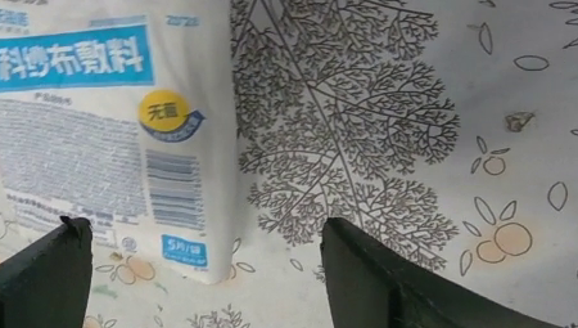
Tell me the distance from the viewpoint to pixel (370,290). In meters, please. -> Estimated at 0.107 m.
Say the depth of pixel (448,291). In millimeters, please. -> Roughly 97 mm from the viewpoint.
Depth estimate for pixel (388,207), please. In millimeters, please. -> 175 mm or so.
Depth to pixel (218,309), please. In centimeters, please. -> Close to 21.6 cm.
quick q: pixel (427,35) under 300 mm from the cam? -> Yes
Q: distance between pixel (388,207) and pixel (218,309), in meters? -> Just about 0.083 m.
